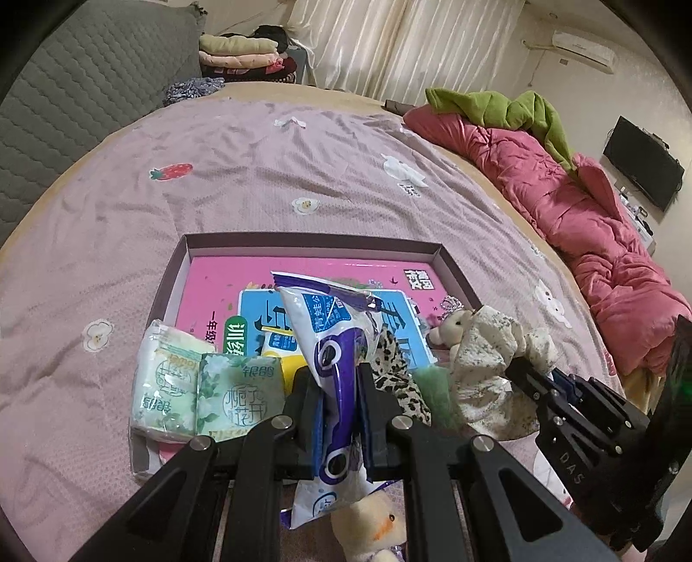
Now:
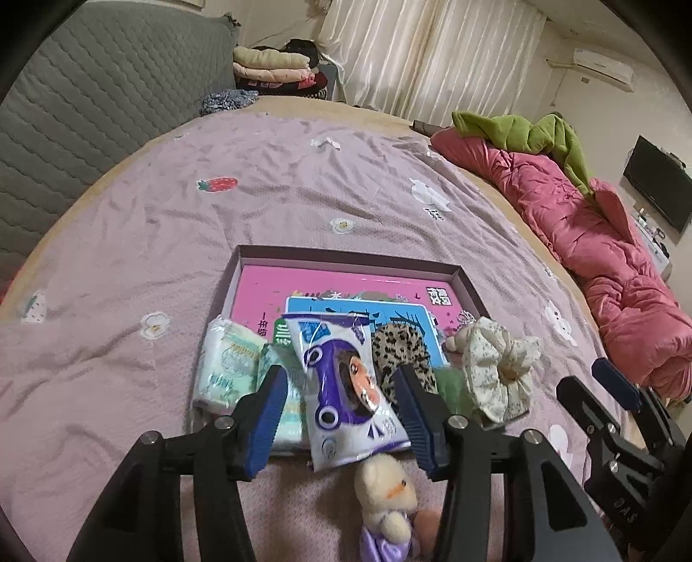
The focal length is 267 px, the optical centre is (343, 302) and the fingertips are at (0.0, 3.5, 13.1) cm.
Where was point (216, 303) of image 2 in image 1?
[157, 304]
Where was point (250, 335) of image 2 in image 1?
[192, 342]
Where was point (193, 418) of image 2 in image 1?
[132, 447]
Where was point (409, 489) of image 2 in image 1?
[399, 522]
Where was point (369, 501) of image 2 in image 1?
[352, 543]
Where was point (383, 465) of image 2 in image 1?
[369, 503]
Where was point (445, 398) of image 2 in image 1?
[430, 404]
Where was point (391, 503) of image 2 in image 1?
[379, 544]
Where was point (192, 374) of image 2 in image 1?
[132, 393]
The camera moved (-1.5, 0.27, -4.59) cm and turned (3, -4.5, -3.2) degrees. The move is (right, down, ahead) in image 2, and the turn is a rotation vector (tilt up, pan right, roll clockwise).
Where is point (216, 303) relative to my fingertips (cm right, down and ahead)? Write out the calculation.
Same point in image 1: (157, 304)
Lens distortion: too large to triangulate
Estimated depth ≈ 23.8 cm
Right of the camera ≈ -12.3 cm
Down from the camera ≈ 0.1 cm
Offset = (right, down, depth) - fingertips = (-12.3, 0.1, 23.8) - (0.0, 3.5, 13.1) = (-12.3, -3.4, 10.7) cm
Would the fingertips close on that exact spot? no
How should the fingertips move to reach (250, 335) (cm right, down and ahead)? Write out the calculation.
Same point in image 1: (192, 342)
Lens distortion: too large to triangulate
Estimated depth ≈ 21.6 cm
Right of the camera ≈ -7.9 cm
Down from the camera ≈ 2.8 cm
Offset = (right, down, depth) - fingertips = (-7.9, 2.8, 21.6) - (0.0, 3.5, 13.1) = (-7.9, -0.7, 8.5) cm
Would the fingertips close on that exact spot? no
